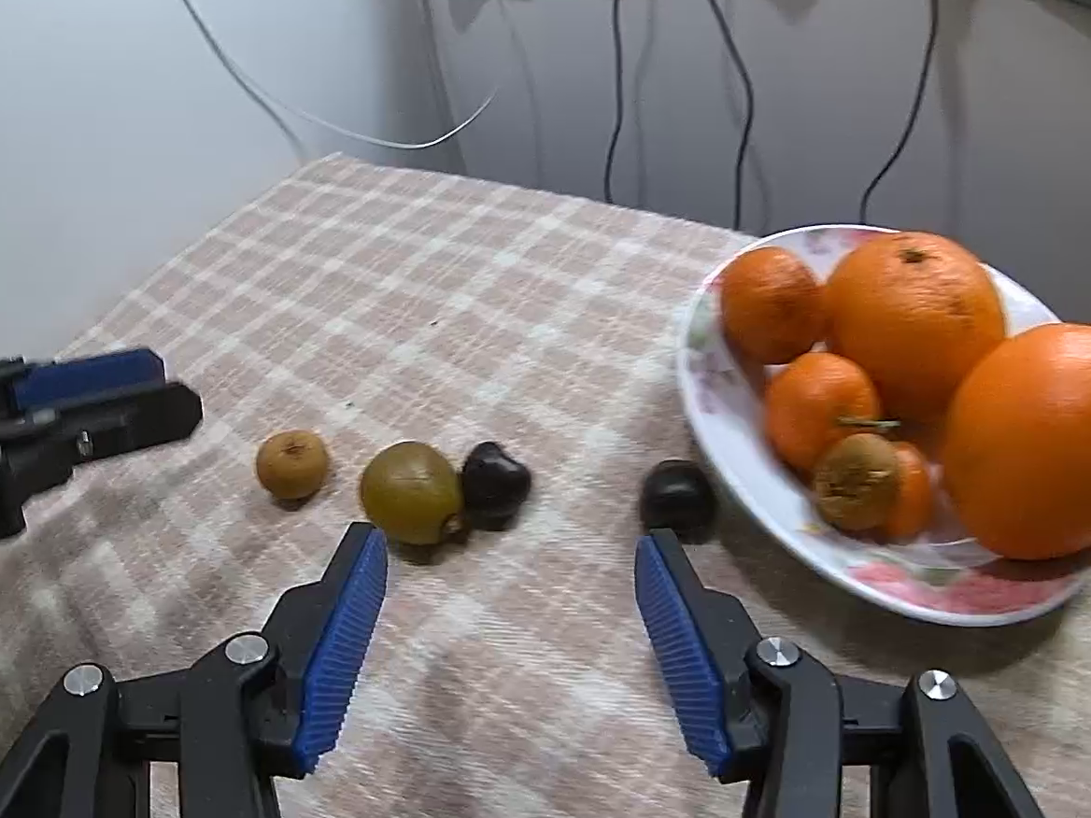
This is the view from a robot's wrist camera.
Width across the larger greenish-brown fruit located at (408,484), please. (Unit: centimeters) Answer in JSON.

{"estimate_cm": 3.1}

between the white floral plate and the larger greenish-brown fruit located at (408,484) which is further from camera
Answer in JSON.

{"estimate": "larger greenish-brown fruit"}

